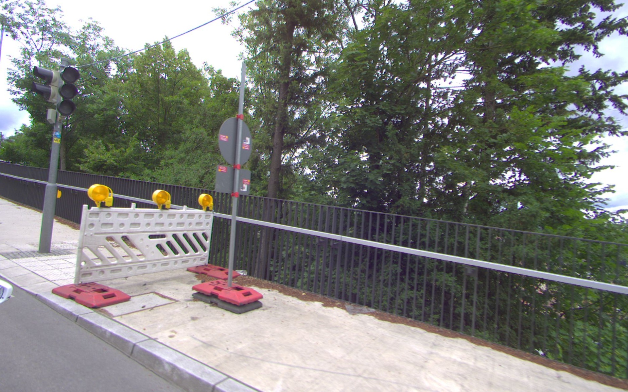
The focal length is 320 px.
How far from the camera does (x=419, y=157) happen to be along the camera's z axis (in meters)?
7.37

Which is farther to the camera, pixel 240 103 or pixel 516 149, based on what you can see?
pixel 516 149

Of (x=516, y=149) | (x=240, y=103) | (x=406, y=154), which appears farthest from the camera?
(x=516, y=149)

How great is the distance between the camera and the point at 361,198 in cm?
690

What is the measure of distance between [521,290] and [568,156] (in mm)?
3423

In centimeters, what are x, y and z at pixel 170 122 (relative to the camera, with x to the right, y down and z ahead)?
(-806, -445, 1799)

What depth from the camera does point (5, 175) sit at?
12004mm

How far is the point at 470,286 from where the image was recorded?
638 centimetres

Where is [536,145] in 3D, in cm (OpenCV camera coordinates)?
(525, -135, 766)

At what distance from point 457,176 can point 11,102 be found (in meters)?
21.9

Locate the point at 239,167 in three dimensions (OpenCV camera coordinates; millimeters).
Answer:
(-983, -468, 4190)

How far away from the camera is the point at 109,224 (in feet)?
14.0

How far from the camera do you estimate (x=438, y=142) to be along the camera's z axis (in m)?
6.99

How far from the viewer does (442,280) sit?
19.9ft

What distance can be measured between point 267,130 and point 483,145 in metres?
6.23

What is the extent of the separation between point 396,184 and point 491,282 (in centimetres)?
279

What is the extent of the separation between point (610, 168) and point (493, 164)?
94.6 inches

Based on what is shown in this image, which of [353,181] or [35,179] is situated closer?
[353,181]

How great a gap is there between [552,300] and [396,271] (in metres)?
3.87

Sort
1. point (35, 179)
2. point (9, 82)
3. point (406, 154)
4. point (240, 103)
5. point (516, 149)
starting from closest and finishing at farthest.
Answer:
point (240, 103) → point (406, 154) → point (516, 149) → point (35, 179) → point (9, 82)

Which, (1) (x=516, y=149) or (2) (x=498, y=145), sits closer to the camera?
(1) (x=516, y=149)

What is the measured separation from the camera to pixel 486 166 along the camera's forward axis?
8760mm

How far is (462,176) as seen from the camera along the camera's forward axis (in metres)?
6.97
